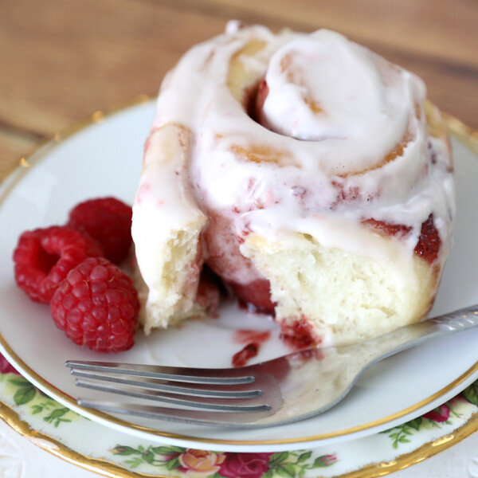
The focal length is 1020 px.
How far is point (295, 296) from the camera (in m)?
0.263
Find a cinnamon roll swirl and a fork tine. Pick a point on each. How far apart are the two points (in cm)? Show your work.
Cinnamon roll swirl: at (295, 187), depth ≈ 24.4 cm
Fork tine: at (177, 414), depth ≈ 23.0 cm
Difference in the image plane ≈ 5.9 cm
Depth difference = 24.4 − 23.0 = 1.4 cm
Distance = √(difference in the image plane² + depth difference²) = √(5.9² + 1.4²) = 6.1 cm
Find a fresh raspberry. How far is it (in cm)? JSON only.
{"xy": [97, 306], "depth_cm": 25.1}
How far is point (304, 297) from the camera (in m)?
0.261
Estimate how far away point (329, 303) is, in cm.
26.0
